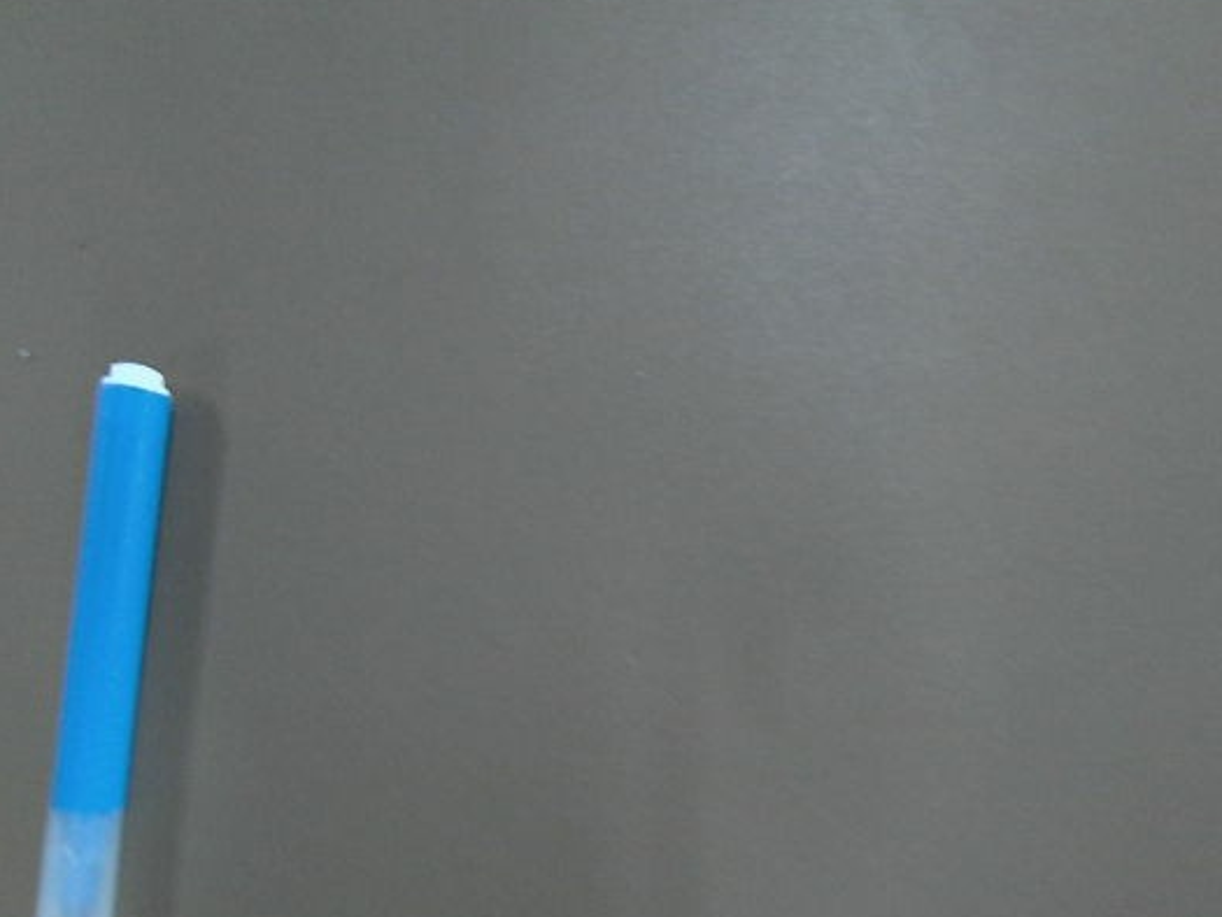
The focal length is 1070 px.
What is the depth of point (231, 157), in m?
0.273
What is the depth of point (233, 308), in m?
0.268
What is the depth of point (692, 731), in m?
0.254
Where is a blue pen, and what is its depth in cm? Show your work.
Location: (131, 424)
Opposite edges: (65, 673), (139, 681)
Size in pixels = √((139 − 65)² + (681 − 673)²) = 74 px
Actual size ≈ 1.7 cm
Depth = focal length × actual size ÷ size in pixels = 1070 × 1.7 ÷ 74 = 24.6 cm
